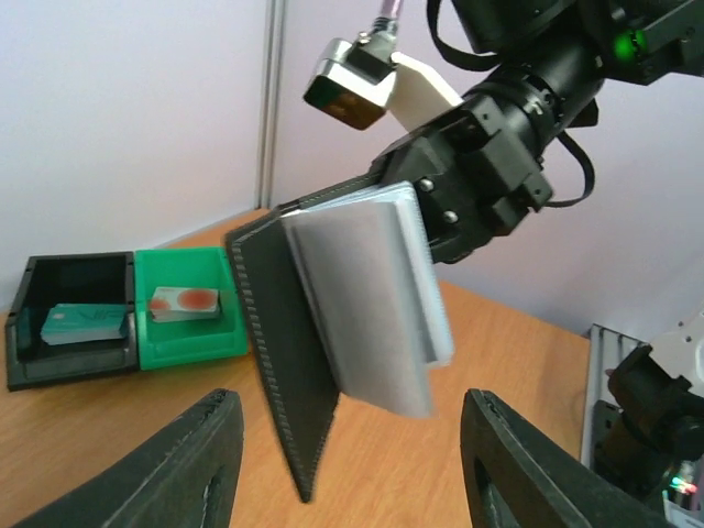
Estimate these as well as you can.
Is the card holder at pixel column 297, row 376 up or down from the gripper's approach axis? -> down
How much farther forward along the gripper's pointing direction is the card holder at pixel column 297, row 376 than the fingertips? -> 6.3 centimeters
